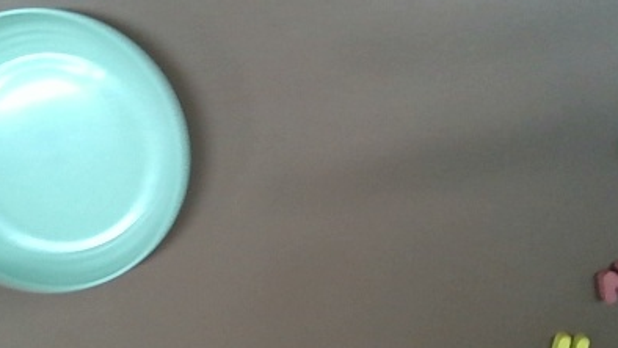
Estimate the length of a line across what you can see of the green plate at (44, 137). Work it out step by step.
True size ≈ 20.0 cm
Edge pixels: (43, 10), (43, 290)
Apparent size = 290 - 10 = 280 px
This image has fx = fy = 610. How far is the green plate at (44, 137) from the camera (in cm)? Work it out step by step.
Distance from the camera = focal length × true size / apparent size = 610 × 20.0 / 280 = 43.6 cm
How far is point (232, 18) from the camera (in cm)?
42.5
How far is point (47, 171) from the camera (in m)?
0.449
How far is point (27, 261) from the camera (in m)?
0.455
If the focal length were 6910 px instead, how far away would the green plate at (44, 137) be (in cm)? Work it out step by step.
Distance from the camera = focal length × true size / apparent size = 6910 × 20.0 / 280 = 493.6 cm
